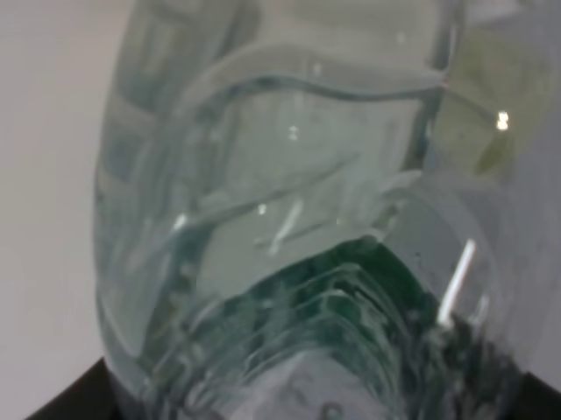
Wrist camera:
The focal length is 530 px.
real distance the point at (21, 278) to the point at (15, 402) (cm): 13.4
straight-line distance the point at (57, 272) to the point at (14, 374) (cm): 8.8
the point at (36, 390) depth from viewpoint (cm): 34.7
